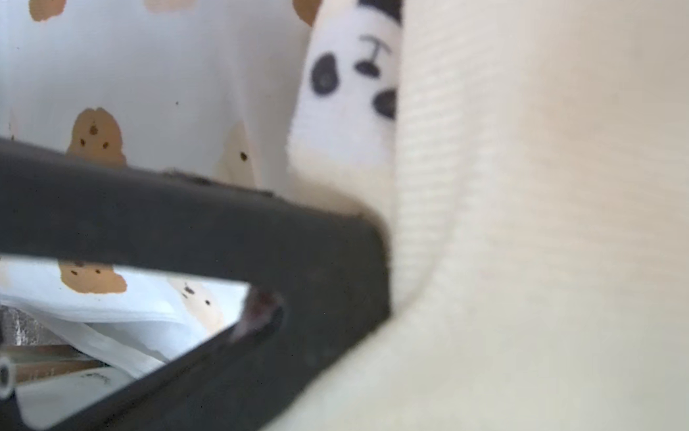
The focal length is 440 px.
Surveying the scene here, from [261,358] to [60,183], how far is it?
29 millimetres

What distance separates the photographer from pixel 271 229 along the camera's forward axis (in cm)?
5.8

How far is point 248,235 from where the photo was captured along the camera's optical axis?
5.7cm

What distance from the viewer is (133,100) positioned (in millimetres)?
206

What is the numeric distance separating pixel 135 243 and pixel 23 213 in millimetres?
10

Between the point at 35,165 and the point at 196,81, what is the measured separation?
0.15m

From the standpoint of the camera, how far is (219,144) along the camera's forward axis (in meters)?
0.19

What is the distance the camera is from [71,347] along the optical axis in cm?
31.0

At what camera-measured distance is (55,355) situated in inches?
11.62

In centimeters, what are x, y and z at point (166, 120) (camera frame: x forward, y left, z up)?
(20.0, 7.6, 3.9)

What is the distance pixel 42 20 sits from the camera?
0.23 m

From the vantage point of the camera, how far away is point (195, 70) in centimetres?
19.0

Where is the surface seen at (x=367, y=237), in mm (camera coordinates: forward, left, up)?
(62, -4, -3)

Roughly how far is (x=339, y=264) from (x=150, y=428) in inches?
1.11

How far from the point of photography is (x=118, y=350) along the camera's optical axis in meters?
0.29

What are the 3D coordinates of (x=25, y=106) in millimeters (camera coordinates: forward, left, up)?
(246, 164, 53)
